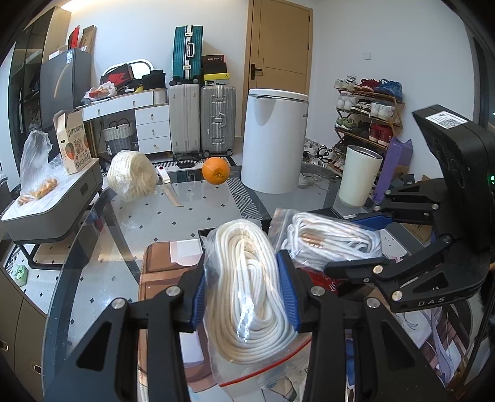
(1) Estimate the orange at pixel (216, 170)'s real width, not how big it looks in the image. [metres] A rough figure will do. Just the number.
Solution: 0.06
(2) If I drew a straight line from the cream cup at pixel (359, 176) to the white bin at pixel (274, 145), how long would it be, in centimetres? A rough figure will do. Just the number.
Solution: 19
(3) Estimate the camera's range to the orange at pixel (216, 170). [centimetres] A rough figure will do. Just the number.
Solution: 40
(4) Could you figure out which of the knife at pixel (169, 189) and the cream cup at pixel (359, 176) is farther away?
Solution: knife
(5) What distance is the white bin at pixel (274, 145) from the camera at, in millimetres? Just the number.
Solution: 369
